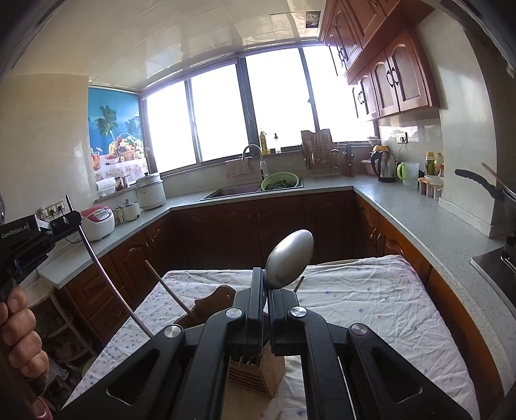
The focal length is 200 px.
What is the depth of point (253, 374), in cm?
19.8
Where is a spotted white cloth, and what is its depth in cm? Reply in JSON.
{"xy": [371, 300], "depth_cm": 38.2}
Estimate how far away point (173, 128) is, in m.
2.035
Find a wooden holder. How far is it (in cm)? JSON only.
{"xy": [258, 371], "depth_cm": 18.8}
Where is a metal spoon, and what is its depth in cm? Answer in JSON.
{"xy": [291, 258], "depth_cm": 10.0}
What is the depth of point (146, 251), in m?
1.224
